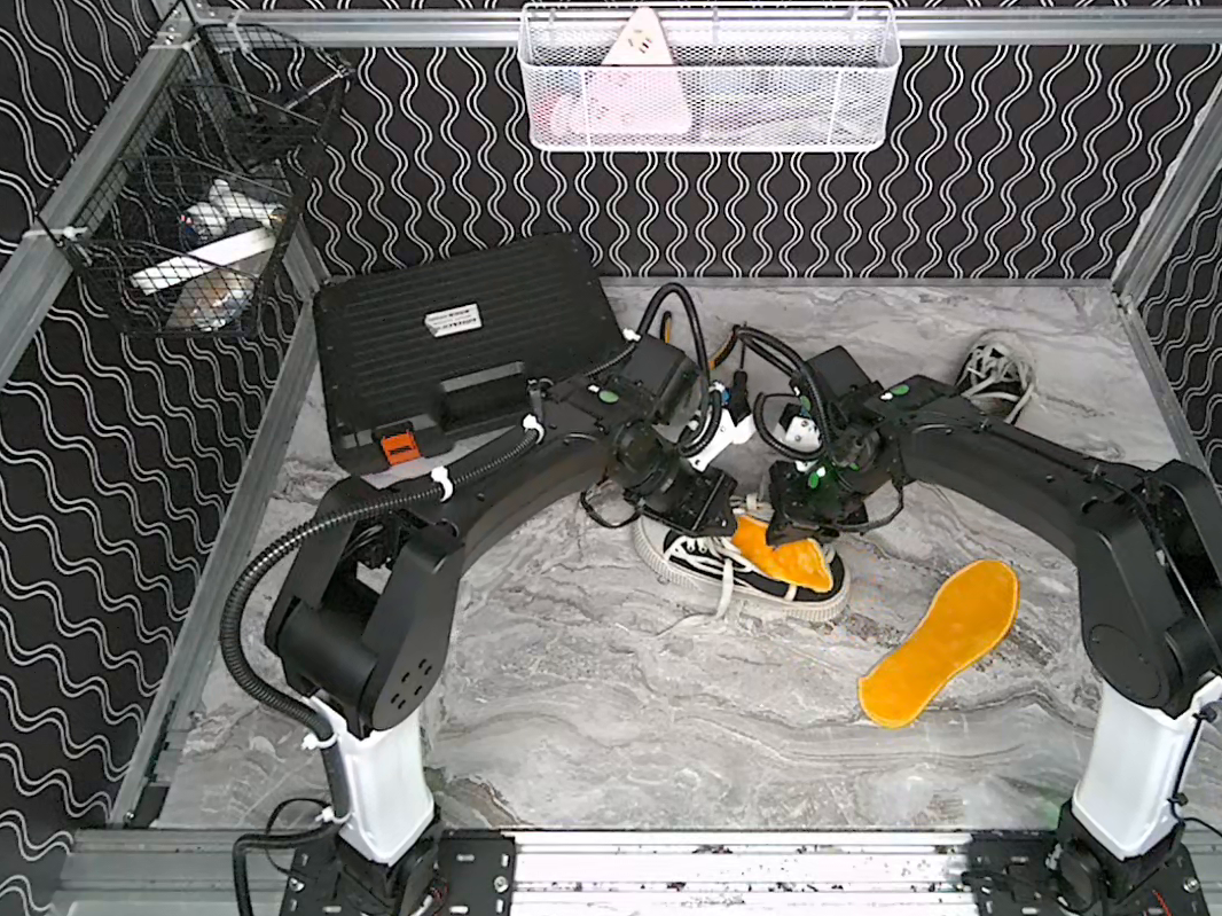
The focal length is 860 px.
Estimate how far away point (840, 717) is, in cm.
85.7
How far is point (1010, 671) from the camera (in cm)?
88.2
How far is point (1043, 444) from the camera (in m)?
0.600
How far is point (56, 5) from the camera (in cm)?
76.0
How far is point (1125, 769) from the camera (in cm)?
60.0
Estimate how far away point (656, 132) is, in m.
0.916
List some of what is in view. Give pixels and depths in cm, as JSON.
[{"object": "white items in black basket", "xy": [210, 287], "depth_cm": 83.9}, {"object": "pink triangular card", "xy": [618, 103], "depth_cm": 89.6}, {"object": "black plastic tool case", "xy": [410, 358], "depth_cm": 105.7}, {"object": "aluminium front rail", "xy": [145, 892], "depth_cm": 76.2}]
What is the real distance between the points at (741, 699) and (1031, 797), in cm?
28.5
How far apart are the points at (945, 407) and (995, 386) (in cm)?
39.3
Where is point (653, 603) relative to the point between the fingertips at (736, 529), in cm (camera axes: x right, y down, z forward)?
-8.6, 9.0, 5.3
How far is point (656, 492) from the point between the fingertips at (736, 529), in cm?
13.9
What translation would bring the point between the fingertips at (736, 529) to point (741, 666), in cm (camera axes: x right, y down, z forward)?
0.5, 14.4, 0.9
